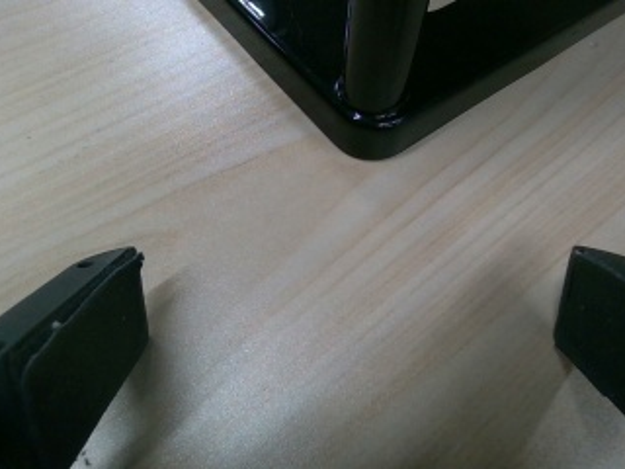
Operator: Guess how far the surface at x=200, y=122 is from the lens. Answer in inches. Number only.
Robot: 4.9
Operator: Which is further off, the surface at x=24, y=116 or the surface at x=485, y=301?
Robot: surface at x=24, y=116
Operator: What's the length of the vector from the surface at x=174, y=139 to the surface at x=200, y=122? Answer in inches. Number only.
Robot: 0.4
Operator: depth check: the surface at x=405, y=327 vs the surface at x=555, y=161, which is farther
Robot: surface at x=555, y=161
Operator: what is distance of the surface at x=174, y=139 to the camera
Answer in inches. Number only.
Robot: 4.8
Operator: How far off is the surface at x=485, y=301 from the surface at x=555, y=161? Answer in inches. Number only.
Robot: 1.9
